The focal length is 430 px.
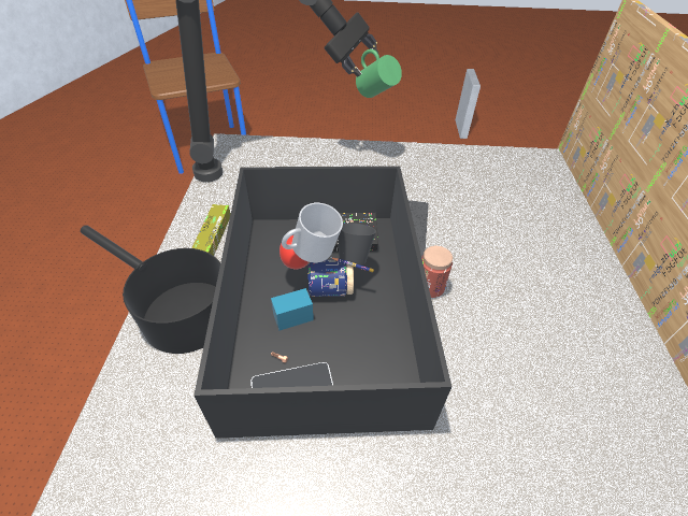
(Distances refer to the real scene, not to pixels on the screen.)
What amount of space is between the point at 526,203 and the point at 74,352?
65.91 inches

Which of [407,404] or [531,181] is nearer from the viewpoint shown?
[407,404]

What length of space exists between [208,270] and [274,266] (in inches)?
6.40

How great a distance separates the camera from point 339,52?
3.649 ft

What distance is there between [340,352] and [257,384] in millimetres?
180

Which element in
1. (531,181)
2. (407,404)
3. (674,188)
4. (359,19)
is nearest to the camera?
(407,404)

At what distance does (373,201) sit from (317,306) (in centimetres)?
34.4

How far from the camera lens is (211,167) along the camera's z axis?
4.237 ft

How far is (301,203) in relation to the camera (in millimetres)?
1152

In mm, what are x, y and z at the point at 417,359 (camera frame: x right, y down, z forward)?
(151, 208, 884)

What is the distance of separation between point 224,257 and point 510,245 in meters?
0.739

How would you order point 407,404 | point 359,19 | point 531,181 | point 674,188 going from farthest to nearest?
point 531,181
point 359,19
point 674,188
point 407,404

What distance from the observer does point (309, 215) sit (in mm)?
924

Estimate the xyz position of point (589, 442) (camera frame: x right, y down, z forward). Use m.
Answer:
(0.452, 0.339, 0.793)

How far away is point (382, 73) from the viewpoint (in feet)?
3.718

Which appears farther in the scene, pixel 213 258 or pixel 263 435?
pixel 213 258

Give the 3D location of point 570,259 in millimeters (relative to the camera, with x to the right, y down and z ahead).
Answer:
(585, 4, 1115)

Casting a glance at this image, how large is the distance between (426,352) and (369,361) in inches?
5.43

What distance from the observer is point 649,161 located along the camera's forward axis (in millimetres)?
1019

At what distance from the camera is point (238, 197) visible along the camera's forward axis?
99.0cm

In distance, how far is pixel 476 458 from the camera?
76.9cm

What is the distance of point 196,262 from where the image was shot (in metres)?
0.978

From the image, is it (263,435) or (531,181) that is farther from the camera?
(531,181)
